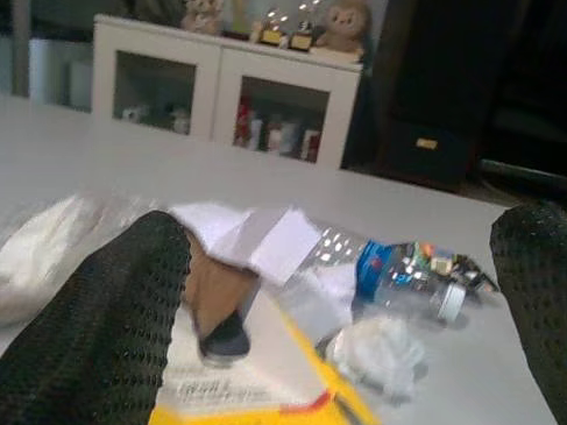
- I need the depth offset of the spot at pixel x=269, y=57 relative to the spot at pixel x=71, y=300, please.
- Close to 109.5 centimeters.
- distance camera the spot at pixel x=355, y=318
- It's roughly 38.0 centimeters from the lens.
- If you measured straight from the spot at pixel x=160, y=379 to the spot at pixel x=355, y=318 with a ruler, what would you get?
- approx 30.8 centimeters
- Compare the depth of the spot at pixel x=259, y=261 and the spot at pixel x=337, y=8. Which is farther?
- Looks like the spot at pixel x=337, y=8.
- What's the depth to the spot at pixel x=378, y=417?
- Around 28.1 centimeters.
